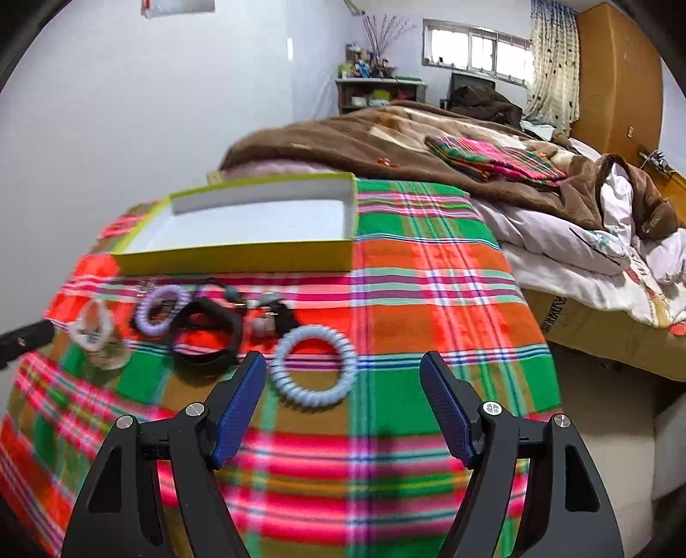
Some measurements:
> The brown blanket at (343, 142) and pixel (242, 308): distance? (Unit: inches)
19.5
> i need the depth for the brown blanket at (343, 142)
(Unit: inches)
21.0
> Measure pixel (205, 183) to pixel (422, 507), straight line. (Unit: inches)
53.7
> How far into the scene is pixel (422, 507), counting from the camera? (Unit: inches)
3.8
> Can you measure pixel (130, 163) to pixel (346, 409)? (Unit: inches)
43.8
> Need to know if pixel (346, 409) is further from the camera than pixel (242, 308).
No
> Which object lies further away from the lens, pixel (413, 447) or pixel (130, 163)?
pixel (130, 163)
